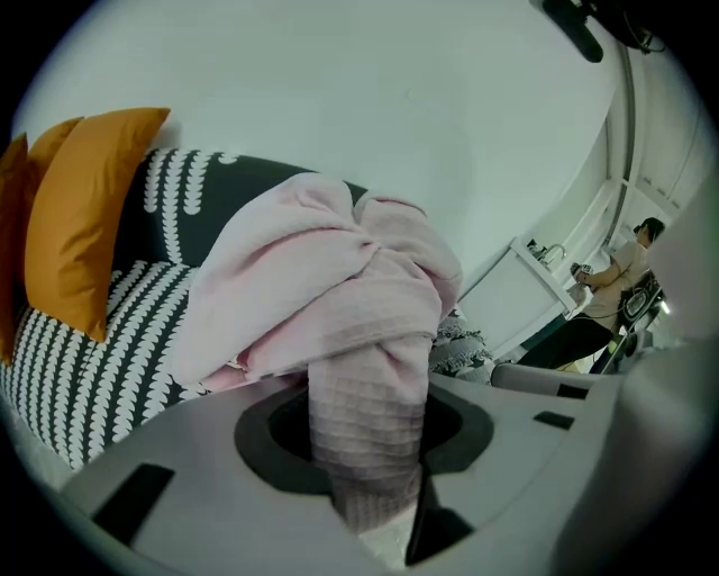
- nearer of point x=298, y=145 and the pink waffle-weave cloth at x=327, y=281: the pink waffle-weave cloth at x=327, y=281
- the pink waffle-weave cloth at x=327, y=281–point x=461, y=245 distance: 80 cm
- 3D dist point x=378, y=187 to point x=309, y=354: 49 cm
